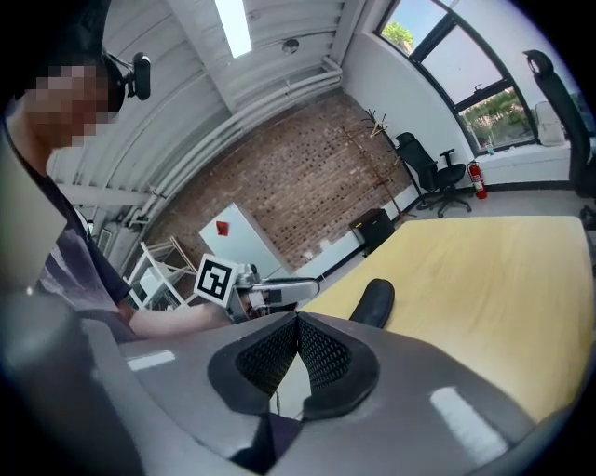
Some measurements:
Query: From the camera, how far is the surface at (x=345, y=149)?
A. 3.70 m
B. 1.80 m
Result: B
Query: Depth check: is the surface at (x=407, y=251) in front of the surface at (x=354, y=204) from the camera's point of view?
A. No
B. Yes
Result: B
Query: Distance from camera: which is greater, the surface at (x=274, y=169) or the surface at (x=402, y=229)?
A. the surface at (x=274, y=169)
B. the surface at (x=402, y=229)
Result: A
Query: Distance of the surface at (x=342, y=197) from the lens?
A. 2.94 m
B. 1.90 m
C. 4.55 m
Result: B
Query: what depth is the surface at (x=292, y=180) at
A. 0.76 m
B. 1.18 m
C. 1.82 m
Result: C
